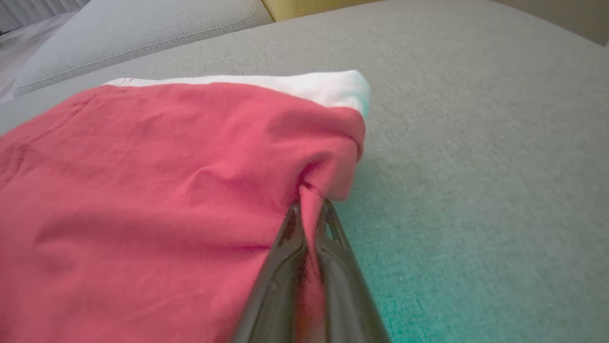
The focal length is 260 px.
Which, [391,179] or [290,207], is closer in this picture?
[290,207]

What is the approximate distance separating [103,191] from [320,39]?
24.5 cm

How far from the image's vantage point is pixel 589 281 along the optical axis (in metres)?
0.096

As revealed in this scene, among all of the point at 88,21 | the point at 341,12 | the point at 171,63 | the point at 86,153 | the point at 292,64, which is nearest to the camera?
the point at 86,153

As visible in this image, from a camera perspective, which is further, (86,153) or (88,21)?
(88,21)

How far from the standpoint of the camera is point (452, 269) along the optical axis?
109 millimetres

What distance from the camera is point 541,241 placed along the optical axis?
110mm

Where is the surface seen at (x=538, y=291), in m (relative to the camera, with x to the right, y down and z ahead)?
(0.095, 0.048, 0.098)

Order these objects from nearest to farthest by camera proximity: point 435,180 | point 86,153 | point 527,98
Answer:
1. point 86,153
2. point 435,180
3. point 527,98

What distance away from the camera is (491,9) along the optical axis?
28.7cm

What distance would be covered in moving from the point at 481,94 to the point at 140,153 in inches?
8.32

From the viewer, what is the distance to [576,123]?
6.01 inches

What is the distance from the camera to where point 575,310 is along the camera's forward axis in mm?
91

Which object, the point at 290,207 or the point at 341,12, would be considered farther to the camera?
the point at 341,12

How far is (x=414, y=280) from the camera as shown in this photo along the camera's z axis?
0.108 meters

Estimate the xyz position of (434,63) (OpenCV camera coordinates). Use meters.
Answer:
(0.106, -0.088, 0.214)

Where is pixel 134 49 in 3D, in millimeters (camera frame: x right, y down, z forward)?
(-322, -230, 497)

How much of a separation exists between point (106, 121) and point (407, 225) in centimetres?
15.4

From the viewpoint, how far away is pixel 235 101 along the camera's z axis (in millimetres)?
116

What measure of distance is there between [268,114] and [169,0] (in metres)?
0.662

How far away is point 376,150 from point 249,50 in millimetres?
192

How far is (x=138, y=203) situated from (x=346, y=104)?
3.66 inches

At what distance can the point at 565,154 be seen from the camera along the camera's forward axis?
0.138 m
